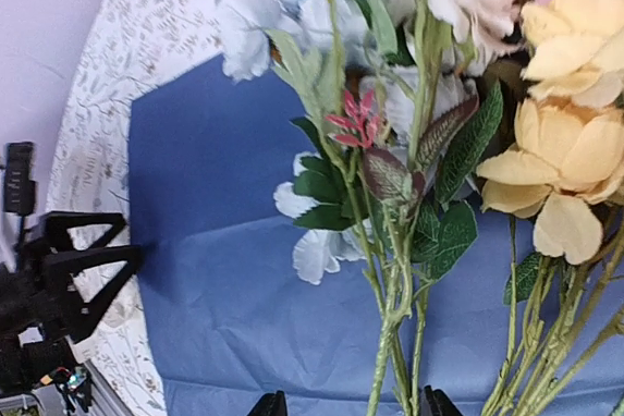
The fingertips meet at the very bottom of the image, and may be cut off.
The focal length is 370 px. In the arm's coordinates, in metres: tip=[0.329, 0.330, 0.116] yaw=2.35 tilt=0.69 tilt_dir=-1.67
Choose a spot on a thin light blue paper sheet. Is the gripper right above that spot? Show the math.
Thin light blue paper sheet: pixel (240, 330)
Spot straight below the gripper: (443, 329)
Gap right in the image ≈ -0.139 m
Gap up in the image ≈ -0.013 m
Image right, in the arm's axes = (cos(yaw), sin(yaw)) = (cos(2.35), sin(2.35)) = (-0.703, 0.711)
Image up, in the arm's axes = (-sin(yaw), cos(yaw)) = (-0.711, -0.703)
Move = gap right · image right + gap up · image up = -0.139 · (-0.703, 0.711) + (-0.013) · (-0.711, -0.703) = (0.107, -0.090) m
Target = tip + move = (0.329, 0.330) + (0.107, -0.090) = (0.436, 0.240) m
Distance to move = √(0.107² + (-0.090)²) = 0.140 m
Lined up (within 0.02 m)? 0.140 ≥ 0.02, so no
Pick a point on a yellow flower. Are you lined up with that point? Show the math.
Yellow flower: pixel (569, 160)
Spot straight below the gripper: (443, 329)
Gap right in the image ≈ 0.062 m
Gap up in the image ≈ 0.071 m
Image right, in the arm's axes = (cos(yaw), sin(yaw)) = (cos(2.35), sin(2.35)) = (-0.703, 0.711)
Image up, in the arm's axes = (-sin(yaw), cos(yaw)) = (-0.711, -0.703)
Move = gap right · image right + gap up · image up = 0.062 · (-0.703, 0.711) + 0.071 · (-0.711, -0.703) = (-0.094, -0.006) m
Target = tip + move = (0.329, 0.330) + (-0.094, -0.006) = (0.235, 0.324) m
Distance to move = √((-0.094)² + (-0.006)²) = 0.094 m
Lined up (within 0.02 m)? 0.094 ≥ 0.02, so no
